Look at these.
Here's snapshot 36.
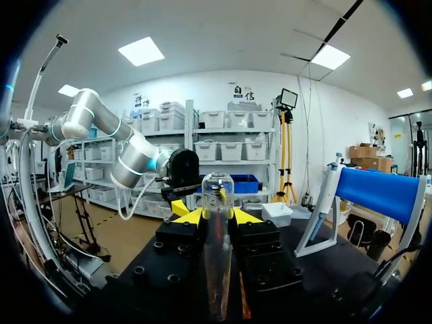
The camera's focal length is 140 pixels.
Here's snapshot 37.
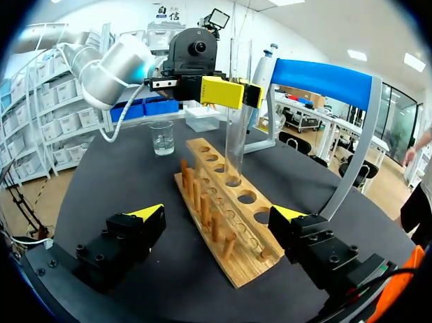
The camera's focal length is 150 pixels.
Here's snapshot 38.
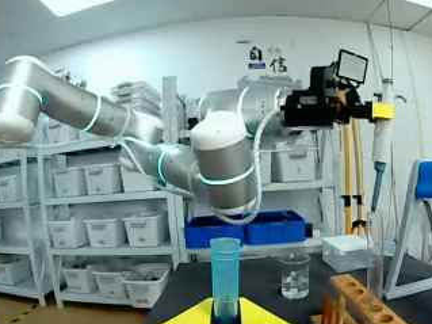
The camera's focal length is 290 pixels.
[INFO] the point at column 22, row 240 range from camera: 2.54 meters
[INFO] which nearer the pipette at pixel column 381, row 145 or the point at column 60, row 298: the pipette at pixel column 381, row 145
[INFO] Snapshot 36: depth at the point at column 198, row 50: 1.71 meters
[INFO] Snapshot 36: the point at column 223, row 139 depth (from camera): 2.23 meters
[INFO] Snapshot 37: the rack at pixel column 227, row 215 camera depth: 0.22 meters
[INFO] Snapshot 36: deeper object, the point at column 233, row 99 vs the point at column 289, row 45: the point at column 233, row 99
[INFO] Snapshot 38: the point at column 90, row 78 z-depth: 2.68 meters
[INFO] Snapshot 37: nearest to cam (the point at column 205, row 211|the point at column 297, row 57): the point at column 205, row 211
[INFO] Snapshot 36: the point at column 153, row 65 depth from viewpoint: 1.94 meters
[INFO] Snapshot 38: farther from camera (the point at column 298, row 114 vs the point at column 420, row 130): the point at column 420, row 130
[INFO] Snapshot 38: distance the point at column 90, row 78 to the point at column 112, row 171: 1.21 meters
